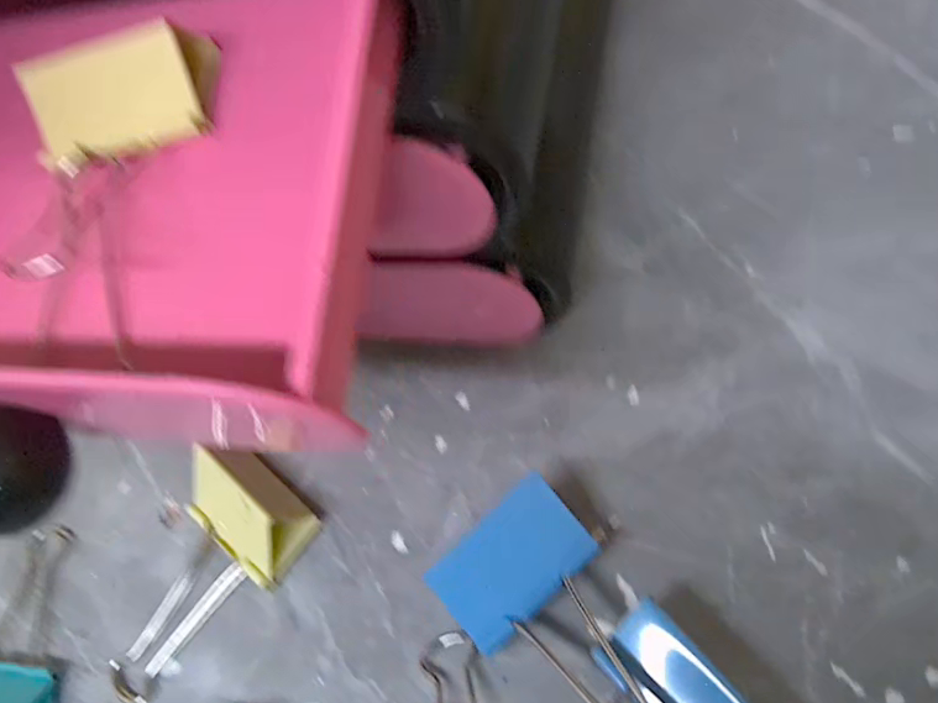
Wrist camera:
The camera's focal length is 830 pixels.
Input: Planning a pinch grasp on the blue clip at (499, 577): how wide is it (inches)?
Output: Roughly 1.3 inches.
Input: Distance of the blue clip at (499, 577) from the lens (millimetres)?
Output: It's about 276 millimetres away.
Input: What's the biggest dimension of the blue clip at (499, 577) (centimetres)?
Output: My estimate is 5.0 centimetres.
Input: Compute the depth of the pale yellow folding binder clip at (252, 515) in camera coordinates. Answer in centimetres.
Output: About 31.0 centimetres from the camera.
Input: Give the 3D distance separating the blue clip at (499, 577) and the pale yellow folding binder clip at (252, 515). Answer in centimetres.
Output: Somewhere around 9.7 centimetres.
